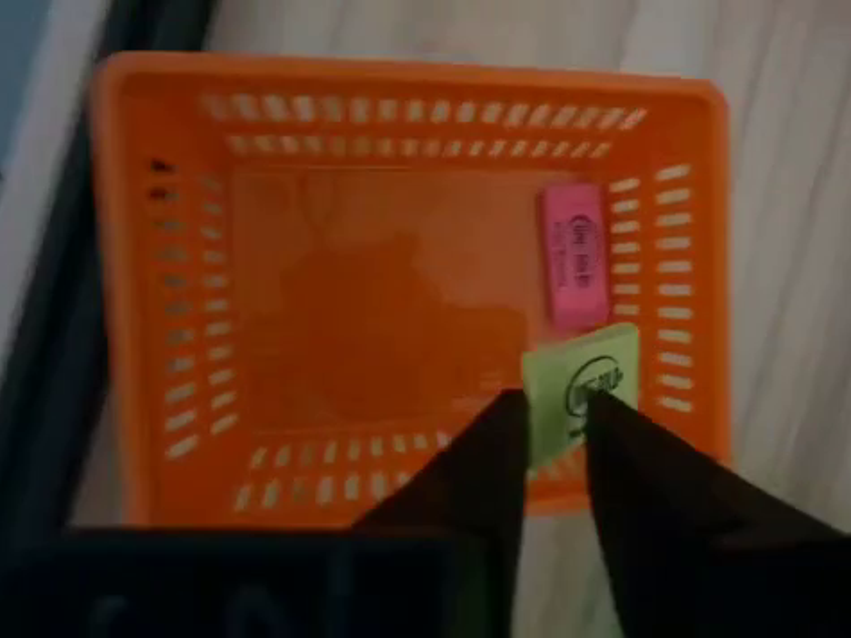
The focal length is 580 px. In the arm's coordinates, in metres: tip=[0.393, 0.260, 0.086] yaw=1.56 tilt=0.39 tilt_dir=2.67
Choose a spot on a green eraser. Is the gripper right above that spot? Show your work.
Green eraser: pixel (590, 362)
Spot straight below the gripper: (566, 421)
Error right in the image: about 0.007 m
Error up in the image: about 0.011 m
Image right, in the arm's axes = (cos(yaw), sin(yaw)) = (cos(1.56), sin(1.56)) = (0.011, 1.000)
Image up, in the arm's axes = (-sin(yaw), cos(yaw)) = (-1.000, 0.011)
Move = error right * image right + error up * image up = 0.007 * (0.011, 1.000) + 0.011 * (-1.000, 0.011) = (-0.011, 0.007) m
Goal = tip + move = (0.393, 0.260) + (-0.011, 0.007) = (0.382, 0.267) m
Length of the move = sqrt((-0.011)^2 + 0.007^2) = 0.013 m
Lined up (within 0.02 m)? 0.013 < 0.02, so yes
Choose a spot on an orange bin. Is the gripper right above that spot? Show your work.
Orange bin: pixel (319, 183)
Spot straight below the gripper: (566, 421)
Error right in the image: about -0.057 m
Error up in the image: about 0.062 m
Image right, in the arm's axes = (cos(yaw), sin(yaw)) = (cos(1.56), sin(1.56)) = (0.011, 1.000)
Image up, in the arm's axes = (-sin(yaw), cos(yaw)) = (-1.000, 0.011)
Move = error right * image right + error up * image up = -0.057 * (0.011, 1.000) + 0.062 * (-1.000, 0.011) = (-0.063, -0.056) m
Goal = tip + move = (0.393, 0.260) + (-0.063, -0.056) = (0.330, 0.204) m
Length of the move = sqrt((-0.063)^2 + (-0.056)^2) = 0.084 m
Lined up (within 0.02 m)? 0.084 >= 0.02, so no
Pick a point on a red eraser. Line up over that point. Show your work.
Red eraser: pixel (570, 199)
Spot straight below the gripper: (566, 421)
Error right in the image: about 0.024 m
Error up in the image: about 0.059 m
Image right, in the arm's axes = (cos(yaw), sin(yaw)) = (cos(1.56), sin(1.56)) = (0.011, 1.000)
Image up, in the arm's axes = (-sin(yaw), cos(yaw)) = (-1.000, 0.011)
Move = error right * image right + error up * image up = 0.024 * (0.011, 1.000) + 0.059 * (-1.000, 0.011) = (-0.059, 0.025) m
Goal = tip + move = (0.393, 0.260) + (-0.059, 0.025) = (0.334, 0.285) m
Length of the move = sqrt((-0.059)^2 + 0.025^2) = 0.064 m
Lined up before moving (within 0.02 m)? 0.064 >= 0.02, so no
